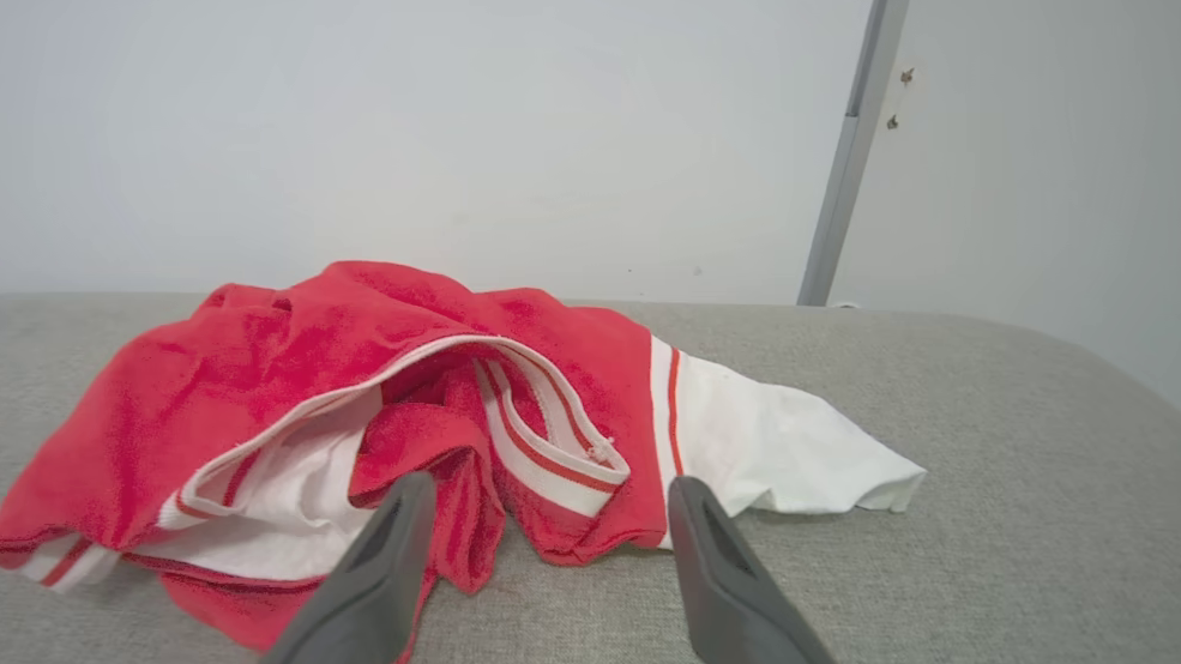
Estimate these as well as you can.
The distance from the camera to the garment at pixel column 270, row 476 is 17 cm.
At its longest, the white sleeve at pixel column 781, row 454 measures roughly 9 cm.
